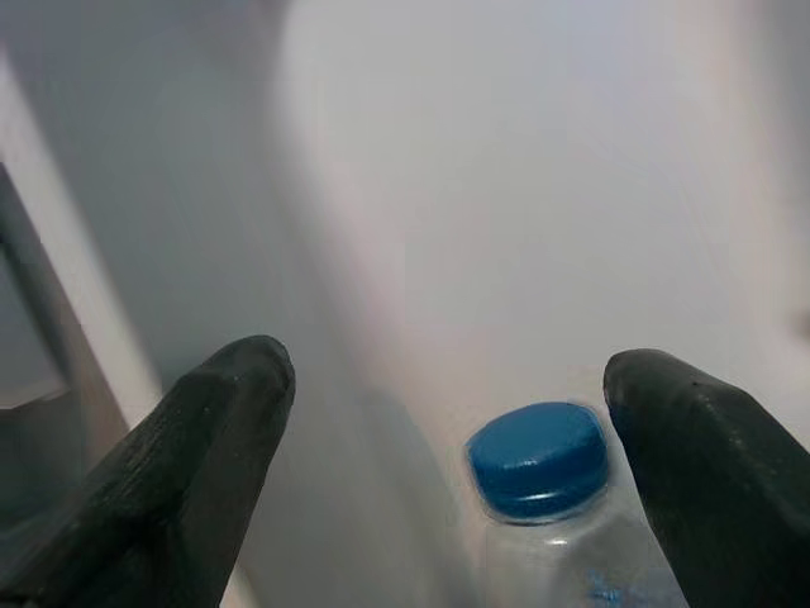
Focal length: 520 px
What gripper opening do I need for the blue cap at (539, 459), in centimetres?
Roughly 2.6 cm.
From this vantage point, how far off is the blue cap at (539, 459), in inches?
About 3.8 in.
